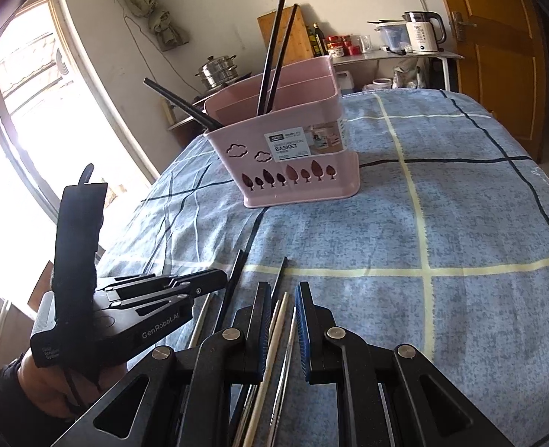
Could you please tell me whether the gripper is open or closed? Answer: The gripper appears to be open, with a gap between its black fingers.
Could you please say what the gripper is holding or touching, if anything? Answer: It doesn't clearly appear to be holding anything, although some slim sticks can be seen around its fingers.
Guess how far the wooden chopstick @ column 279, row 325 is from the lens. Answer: I'd estimate 16.4 centimetres.
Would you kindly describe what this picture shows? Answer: A table covered with a blue and cream patterned cloth has a pink perforated basket and some slim black and light-coloured sticks on it, with a hand gripping a black device at the left and kitchen items in the background.
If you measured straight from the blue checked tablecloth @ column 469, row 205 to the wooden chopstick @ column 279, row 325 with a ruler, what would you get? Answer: Approximately 20.6 centimetres.
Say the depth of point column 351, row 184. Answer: Approximately 23.8 centimetres.
